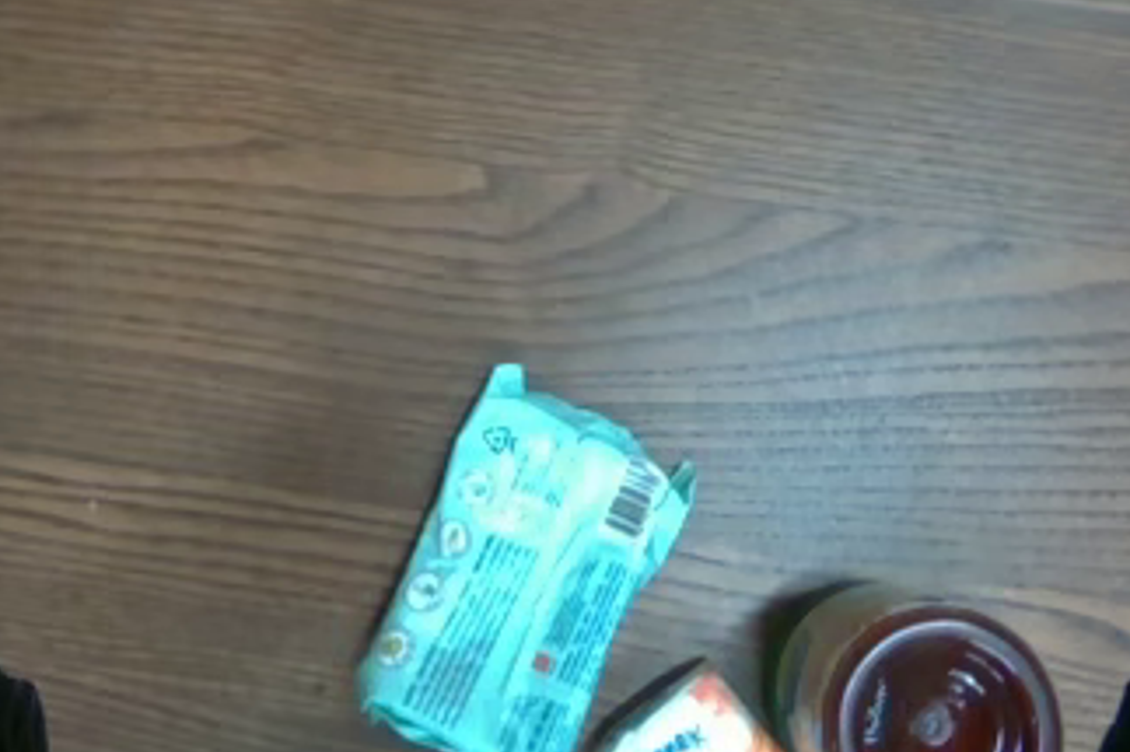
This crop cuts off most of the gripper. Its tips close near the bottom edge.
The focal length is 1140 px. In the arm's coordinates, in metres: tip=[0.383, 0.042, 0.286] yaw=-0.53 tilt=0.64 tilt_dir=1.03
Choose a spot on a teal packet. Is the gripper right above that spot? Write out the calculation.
Teal packet: at (551, 526)
Spot straight below the gripper: (549, 586)
Offset right in the picture ≈ 0.001 m
Offset up in the picture ≈ 0.019 m
Picture right, in the arm's axes = (cos(yaw), sin(yaw)) = (cos(-0.53), sin(-0.53)) = (0.863, -0.506)
Picture up, in the arm's axes = (-sin(yaw), cos(yaw)) = (0.506, 0.863)
Move = offset right × picture right + offset up × picture up = 0.001 × (0.863, -0.506) + 0.019 × (0.506, 0.863) = (0.010, 0.016) m
New position = tip + move = (0.383, 0.042) + (0.010, 0.016) = (0.393, 0.058) m
Distance to move = √(0.010² + 0.016²) = 0.019 m
Lined up (within 0.02 m)? 0.019 < 0.02, so yes
